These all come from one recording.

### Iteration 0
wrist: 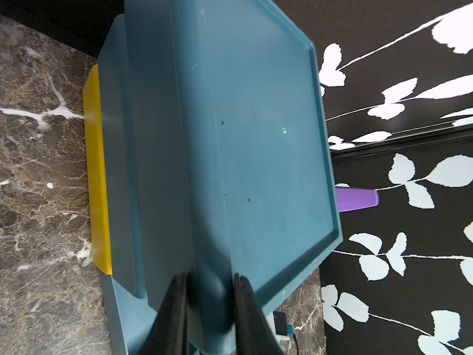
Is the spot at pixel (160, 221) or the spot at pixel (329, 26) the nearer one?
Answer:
The spot at pixel (160, 221)
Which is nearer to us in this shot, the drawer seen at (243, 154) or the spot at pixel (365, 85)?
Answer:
The drawer seen at (243, 154)
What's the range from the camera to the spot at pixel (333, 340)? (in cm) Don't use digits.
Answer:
Seventy-six centimetres
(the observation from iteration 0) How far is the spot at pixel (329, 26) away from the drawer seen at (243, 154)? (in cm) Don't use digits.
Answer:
Twenty-seven centimetres
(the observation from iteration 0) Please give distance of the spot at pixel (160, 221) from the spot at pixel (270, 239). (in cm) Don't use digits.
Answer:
Seven centimetres

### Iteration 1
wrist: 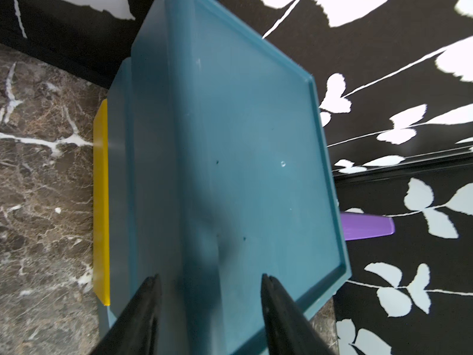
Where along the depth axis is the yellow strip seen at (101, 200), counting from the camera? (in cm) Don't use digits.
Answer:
Twenty centimetres
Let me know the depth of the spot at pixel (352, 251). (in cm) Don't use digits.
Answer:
Seventy-six centimetres
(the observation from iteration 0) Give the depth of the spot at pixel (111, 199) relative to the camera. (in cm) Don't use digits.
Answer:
Seventeen centimetres
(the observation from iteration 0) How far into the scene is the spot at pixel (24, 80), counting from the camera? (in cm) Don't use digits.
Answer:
Twenty centimetres
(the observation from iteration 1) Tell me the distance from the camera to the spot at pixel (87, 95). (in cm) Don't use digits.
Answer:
Twenty-six centimetres
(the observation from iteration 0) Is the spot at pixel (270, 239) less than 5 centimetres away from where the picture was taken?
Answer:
Nope
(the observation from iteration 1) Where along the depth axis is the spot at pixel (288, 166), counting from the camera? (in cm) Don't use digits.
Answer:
Seventeen centimetres
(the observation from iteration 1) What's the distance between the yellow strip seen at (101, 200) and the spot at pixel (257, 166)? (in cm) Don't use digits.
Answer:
Eighteen centimetres
